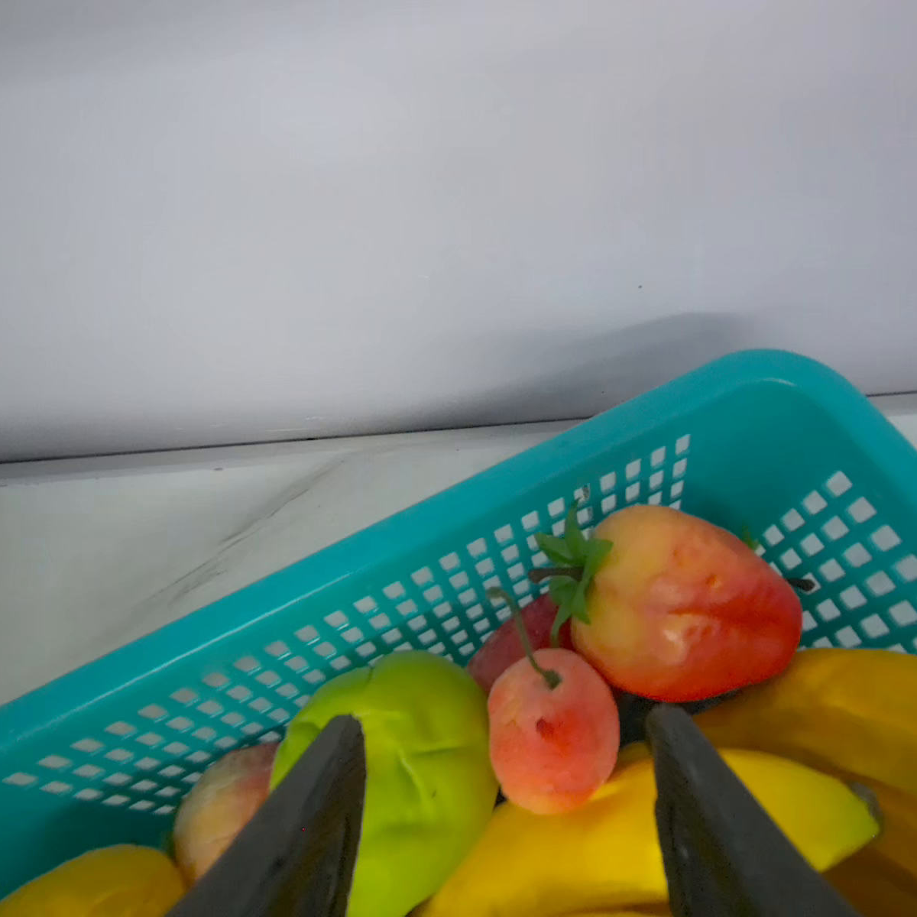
Question: If this photo were turned upside down, would the green fruit seen at x=415, y=701 show up to the right or left of the yellow fruit seen at x=124, y=880?
Answer: left

Question: Listing them right to left as the camera sees them, which should I name first, the orange-red fruit seen at x=552, y=730 or the yellow fruit seen at x=124, y=880?
Answer: the orange-red fruit

